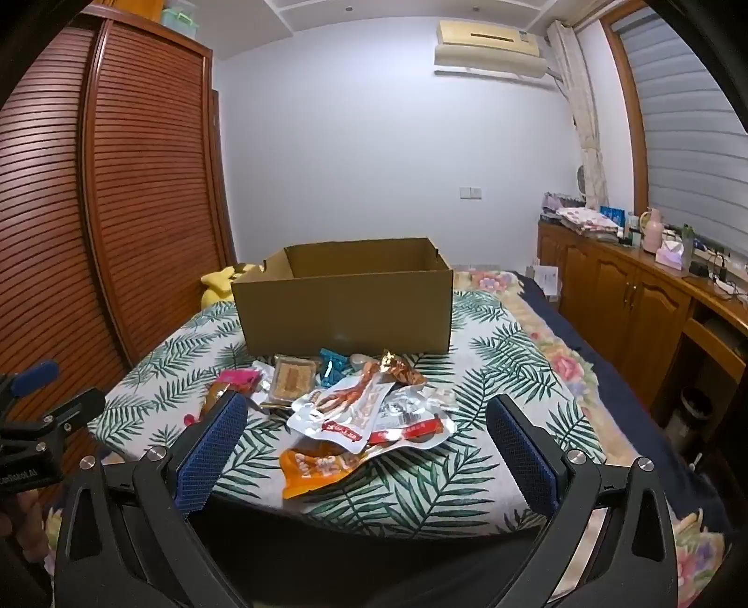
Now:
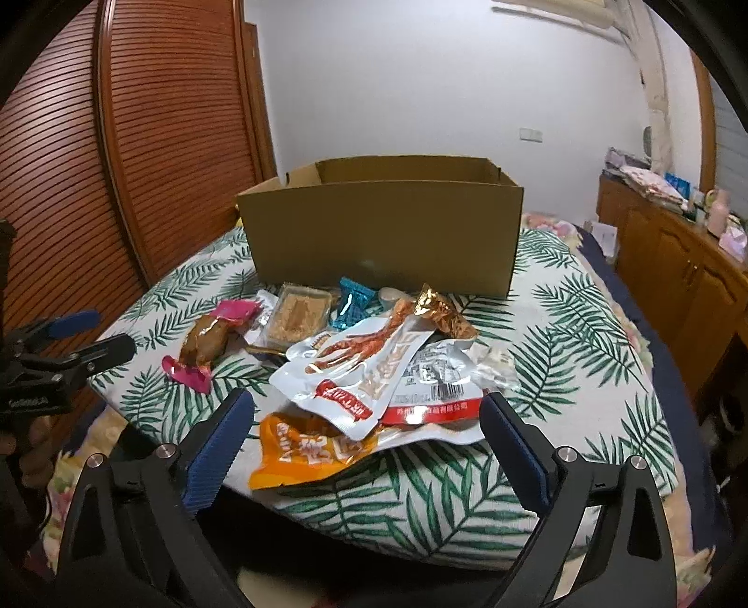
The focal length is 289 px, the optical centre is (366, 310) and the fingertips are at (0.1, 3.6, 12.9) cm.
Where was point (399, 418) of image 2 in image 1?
[380, 438]
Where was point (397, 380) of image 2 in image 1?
[374, 415]
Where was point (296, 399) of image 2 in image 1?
[308, 434]
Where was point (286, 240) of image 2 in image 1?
[273, 321]
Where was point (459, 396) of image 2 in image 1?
[418, 420]
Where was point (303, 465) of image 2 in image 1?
[320, 478]
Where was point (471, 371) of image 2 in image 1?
[425, 403]
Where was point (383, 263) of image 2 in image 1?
[351, 335]
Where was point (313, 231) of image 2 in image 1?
[296, 314]
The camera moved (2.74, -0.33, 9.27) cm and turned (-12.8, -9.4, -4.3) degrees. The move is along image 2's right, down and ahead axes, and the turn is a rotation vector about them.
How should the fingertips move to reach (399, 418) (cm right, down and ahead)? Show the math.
Match in image 1: (380, 438)
Lens distortion: too large to triangulate
Estimated depth ~ 16.6 cm
Right of the camera ~ 2.0 cm
Down from the camera ~ 6.6 cm
From the fingertips = (right, down, depth) - fingertips = (2.0, 6.6, 16.6) - (0.1, 3.6, 12.9) = (1.9, 3.0, 3.7) cm
Would the fingertips close on that exact spot? no
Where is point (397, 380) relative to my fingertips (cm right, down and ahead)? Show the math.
Match in image 1: (374, 415)
Lens distortion: too large to triangulate
Estimated depth ~ 18.7 cm
Right of the camera = (x - centre x) * depth / focal length = (397 - 366) * 18.7 / 289 = 2.0 cm
Down from the camera = (y - centre y) * depth / focal length = (380 - 310) * 18.7 / 289 = 4.5 cm
From the fingertips = (right, down, depth) - fingertips = (2.0, 4.5, 18.7) - (0.1, 3.6, 12.9) = (1.9, 0.9, 5.8) cm
Would the fingertips close on that exact spot? no
